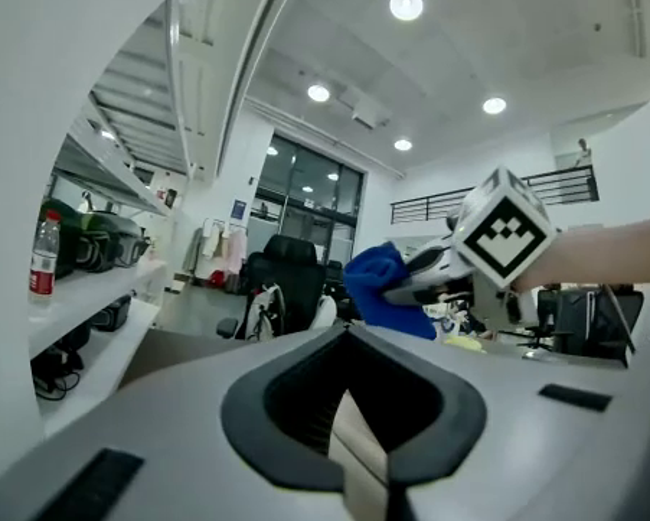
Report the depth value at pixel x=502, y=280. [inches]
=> 6 in.
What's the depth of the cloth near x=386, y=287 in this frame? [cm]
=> 26 cm.
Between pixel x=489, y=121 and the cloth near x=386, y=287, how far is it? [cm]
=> 692 cm.
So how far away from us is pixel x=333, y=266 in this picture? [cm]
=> 486 cm.
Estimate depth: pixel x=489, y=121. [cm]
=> 416 cm.
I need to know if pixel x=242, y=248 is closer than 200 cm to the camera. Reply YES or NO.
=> NO.
